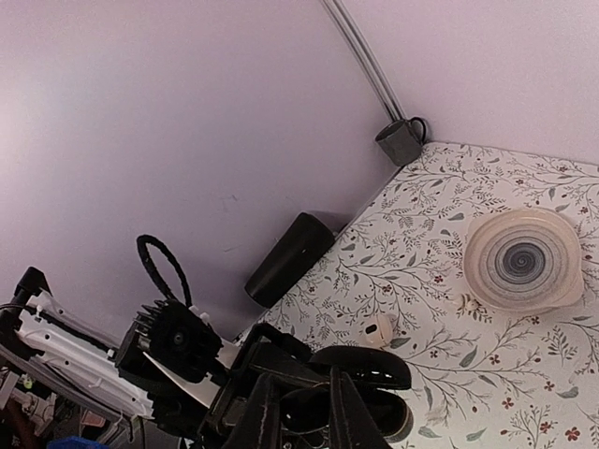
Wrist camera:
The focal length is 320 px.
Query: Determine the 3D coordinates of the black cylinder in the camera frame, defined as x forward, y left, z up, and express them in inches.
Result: 25.6, -0.7, -1.3
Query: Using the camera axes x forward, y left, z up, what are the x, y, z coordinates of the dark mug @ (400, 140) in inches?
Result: 27.9, -9.2, 7.6
